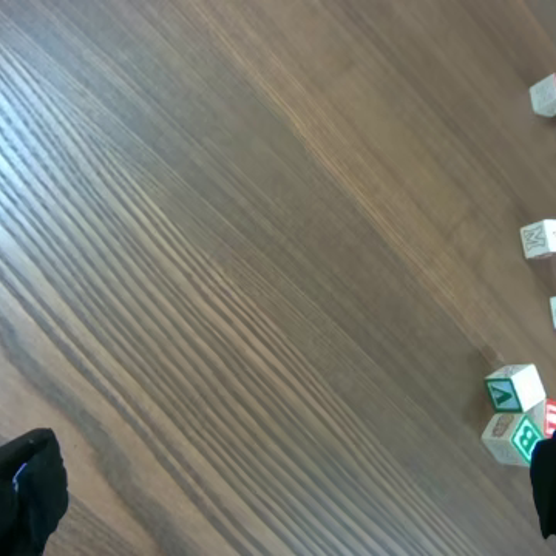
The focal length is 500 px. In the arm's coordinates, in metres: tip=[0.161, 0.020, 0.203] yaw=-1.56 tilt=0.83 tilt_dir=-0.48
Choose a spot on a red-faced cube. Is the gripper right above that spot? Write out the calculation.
Red-faced cube: pixel (550, 414)
Spot straight below the gripper: (129, 422)
Offset right in the image ≈ 0.316 m
Offset up in the image ≈ 0.005 m
Image right, in the arm's axes = (cos(yaw), sin(yaw)) = (cos(-1.56), sin(-1.56)) = (0.011, -1.000)
Image up, in the arm's axes = (-sin(yaw), cos(yaw)) = (1.000, 0.011)
Move = offset right * image right + offset up * image up = 0.316 * (0.011, -1.000) + 0.005 * (1.000, 0.011) = (0.008, -0.316) m
New position = tip + move = (0.161, 0.020) + (0.008, -0.316) = (0.169, -0.296) m
Length of the move = sqrt(0.008^2 + (-0.316)^2) = 0.316 m
Lined up (within 0.02 m)? 0.316 >= 0.02, so no
